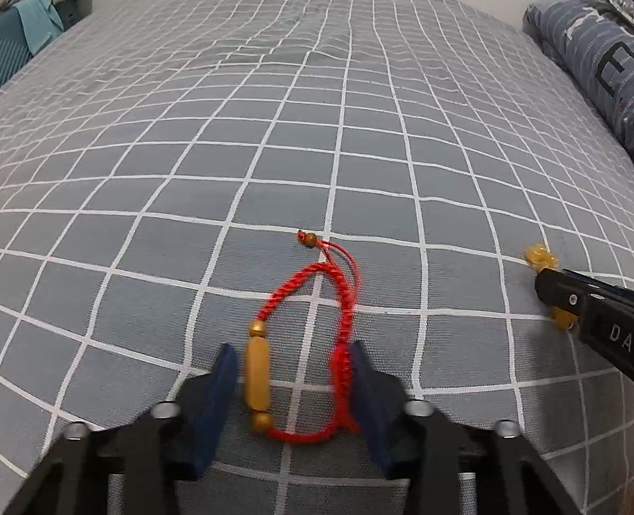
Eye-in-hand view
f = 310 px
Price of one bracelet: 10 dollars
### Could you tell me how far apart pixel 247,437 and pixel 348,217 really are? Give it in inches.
4.5 inches.

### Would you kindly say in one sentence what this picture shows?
The picture shows a gripper's two dark jaws on either side of a red beaded cord bracelet resting on a checked cloth.

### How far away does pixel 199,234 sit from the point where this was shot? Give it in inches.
5.8 inches.

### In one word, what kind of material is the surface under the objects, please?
Fabric

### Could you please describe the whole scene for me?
A red braided cord bracelet with golden-brown beads lies on a grey fabric with a white grid pattern, between the two dark jaws of a gripper. To the right, part of a black object with white lettering is visible beside something small and yellowish. Some teal and dark patterned fabric items can be seen at the far corners.

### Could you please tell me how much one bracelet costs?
10 dollars

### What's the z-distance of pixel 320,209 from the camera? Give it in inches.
6.4 inches.

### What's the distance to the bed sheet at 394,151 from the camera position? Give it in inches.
8.1 inches.

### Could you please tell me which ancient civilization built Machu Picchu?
Machu Picchu was built by the Inca civilization.

